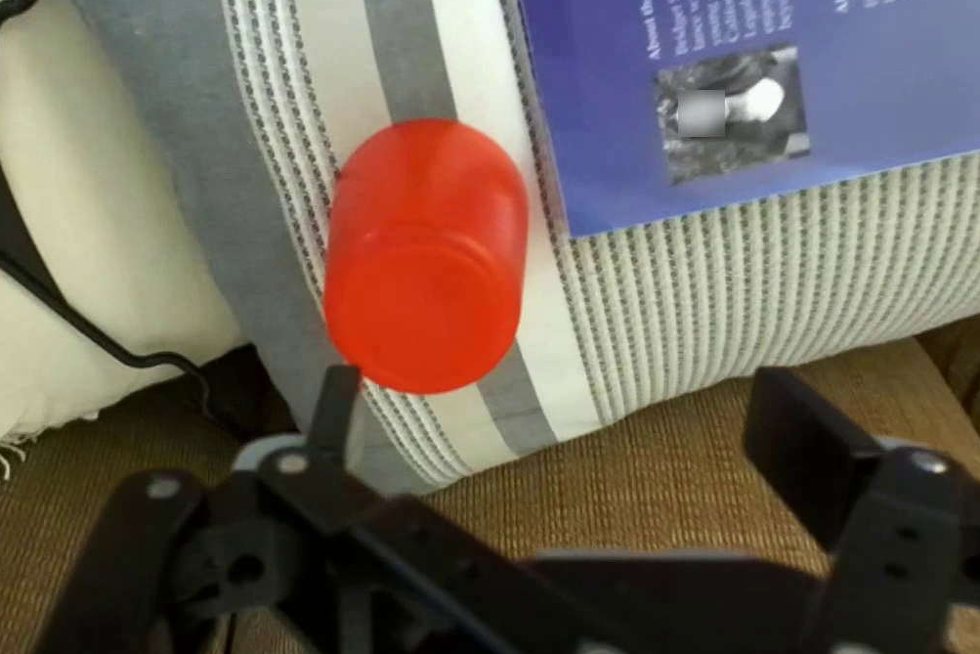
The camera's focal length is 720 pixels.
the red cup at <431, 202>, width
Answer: 2.2 inches
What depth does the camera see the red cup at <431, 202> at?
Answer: 7.9 inches
